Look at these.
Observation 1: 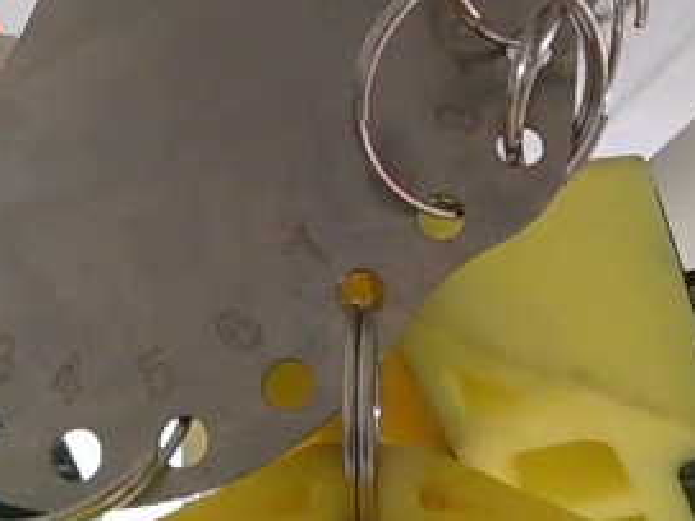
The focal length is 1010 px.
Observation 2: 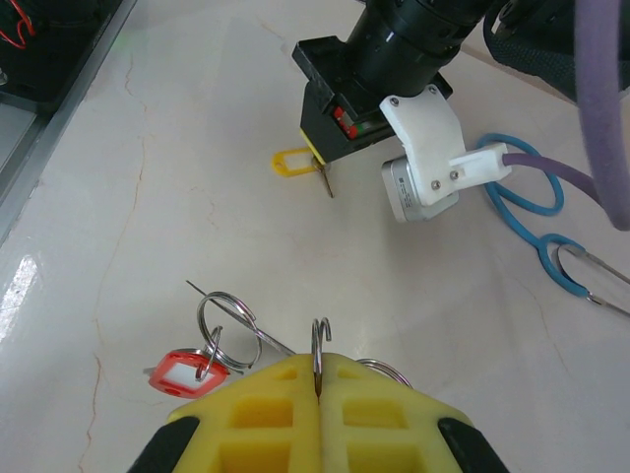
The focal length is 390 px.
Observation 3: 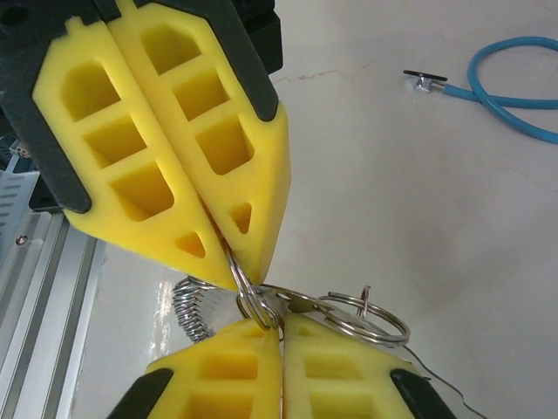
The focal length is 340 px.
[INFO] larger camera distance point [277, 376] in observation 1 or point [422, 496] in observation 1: point [277, 376] in observation 1
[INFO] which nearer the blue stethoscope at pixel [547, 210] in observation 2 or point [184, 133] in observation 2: point [184, 133] in observation 2
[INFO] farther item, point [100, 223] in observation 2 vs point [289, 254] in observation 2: point [289, 254] in observation 2
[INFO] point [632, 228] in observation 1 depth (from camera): 11 cm
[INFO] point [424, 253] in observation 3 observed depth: 27 cm
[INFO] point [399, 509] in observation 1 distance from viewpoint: 8 cm
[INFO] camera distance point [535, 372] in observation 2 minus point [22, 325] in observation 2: 12 cm
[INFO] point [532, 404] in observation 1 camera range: 10 cm
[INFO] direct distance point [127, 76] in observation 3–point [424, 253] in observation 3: 25 cm
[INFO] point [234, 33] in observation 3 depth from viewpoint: 8 cm
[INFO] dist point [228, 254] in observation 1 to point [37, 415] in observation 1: 3 cm
